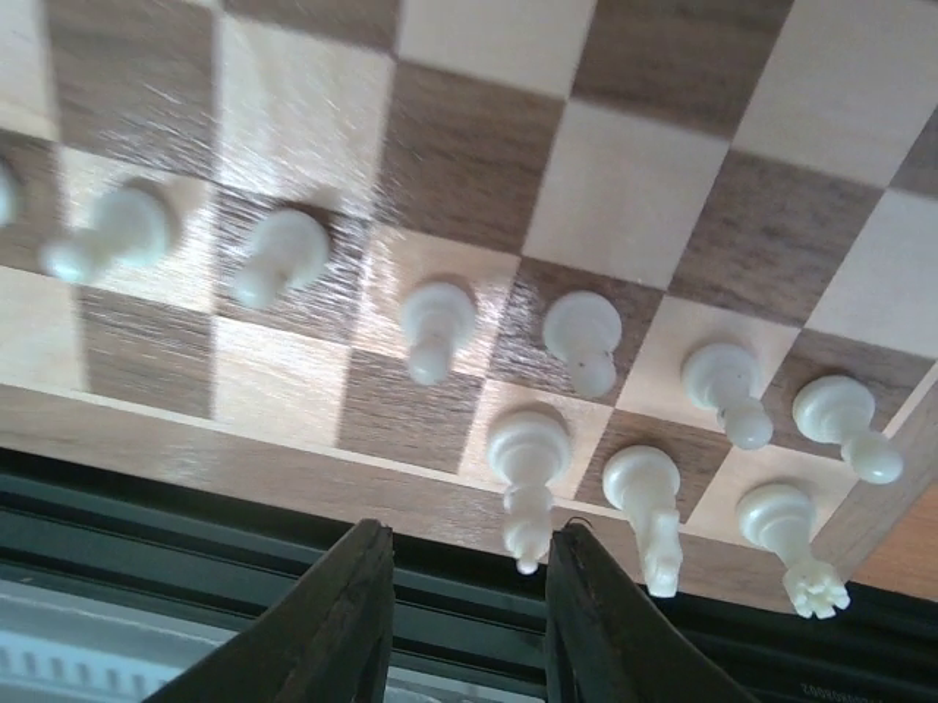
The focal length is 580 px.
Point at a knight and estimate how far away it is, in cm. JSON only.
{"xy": [645, 497], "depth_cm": 12.6}
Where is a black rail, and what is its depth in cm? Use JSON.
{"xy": [222, 513], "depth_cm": 19.7}
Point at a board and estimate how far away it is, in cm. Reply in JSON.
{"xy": [484, 163], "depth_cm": 10.7}
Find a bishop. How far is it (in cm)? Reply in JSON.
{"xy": [526, 463], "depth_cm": 12.6}
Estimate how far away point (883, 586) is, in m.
0.191
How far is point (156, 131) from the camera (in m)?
0.107
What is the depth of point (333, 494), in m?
0.151
